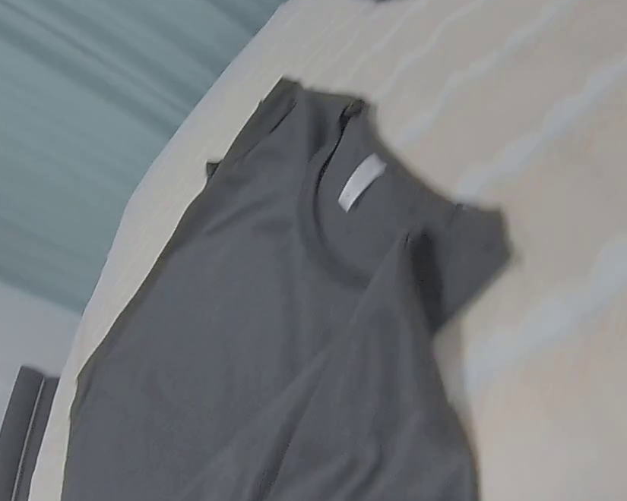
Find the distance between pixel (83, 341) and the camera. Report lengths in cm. Looks like 83.2 cm.
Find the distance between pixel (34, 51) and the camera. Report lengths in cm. Looks like 138.9 cm.
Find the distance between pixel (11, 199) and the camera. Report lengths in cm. Looks like 183.1 cm.
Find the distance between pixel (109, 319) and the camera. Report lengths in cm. Looks like 65.7 cm.
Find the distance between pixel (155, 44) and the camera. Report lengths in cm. Looks like 145.2 cm.
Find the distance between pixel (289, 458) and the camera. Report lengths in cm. Looks like 16.4 cm.
